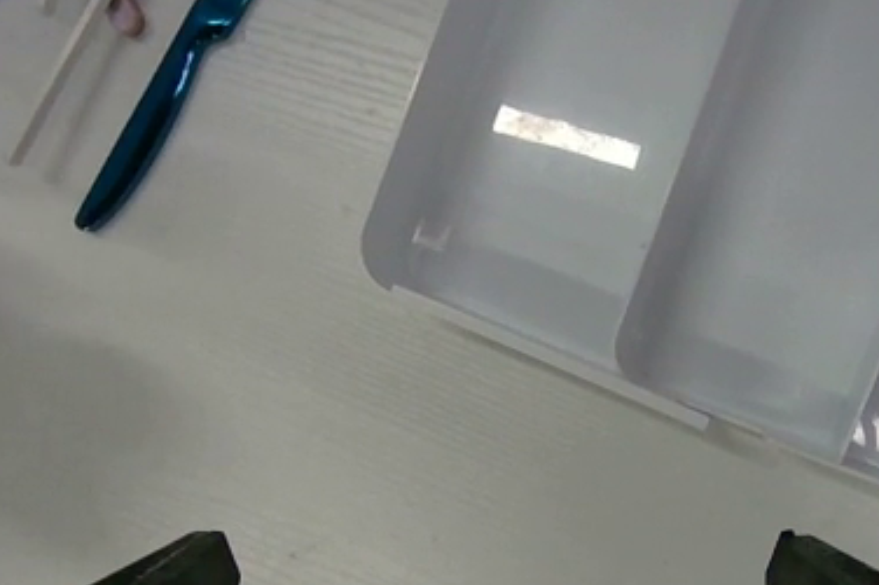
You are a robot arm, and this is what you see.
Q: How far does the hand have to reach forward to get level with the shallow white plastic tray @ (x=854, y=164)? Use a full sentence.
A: Moving straight along its axis, the tool tip reaches the level of the shallow white plastic tray @ (x=854, y=164) after 18.9 centimetres.
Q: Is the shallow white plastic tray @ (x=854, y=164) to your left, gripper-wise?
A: no
